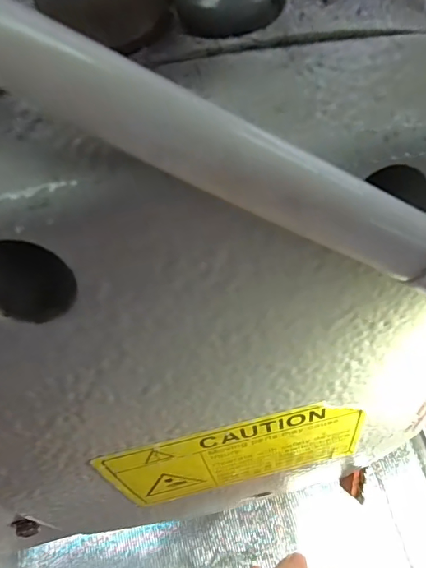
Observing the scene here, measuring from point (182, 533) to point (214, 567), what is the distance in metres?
0.027

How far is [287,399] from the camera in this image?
0.090 meters

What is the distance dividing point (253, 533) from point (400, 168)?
249 mm

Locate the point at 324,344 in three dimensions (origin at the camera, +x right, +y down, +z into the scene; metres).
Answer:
(0.020, 0.011, 0.079)

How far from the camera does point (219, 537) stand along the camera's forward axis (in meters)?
0.253

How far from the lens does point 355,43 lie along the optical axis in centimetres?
7.1

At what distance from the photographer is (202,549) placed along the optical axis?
0.251 m

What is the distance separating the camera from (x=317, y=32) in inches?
2.82

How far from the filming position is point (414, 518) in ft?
0.789

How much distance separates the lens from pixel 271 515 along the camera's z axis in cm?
25.4

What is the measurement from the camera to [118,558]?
25.5 centimetres

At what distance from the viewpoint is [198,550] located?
251 millimetres

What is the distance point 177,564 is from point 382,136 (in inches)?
10.44

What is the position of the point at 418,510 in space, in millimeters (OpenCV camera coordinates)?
(123, 135, 242)

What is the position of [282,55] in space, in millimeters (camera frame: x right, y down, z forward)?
(10, -30, 70)
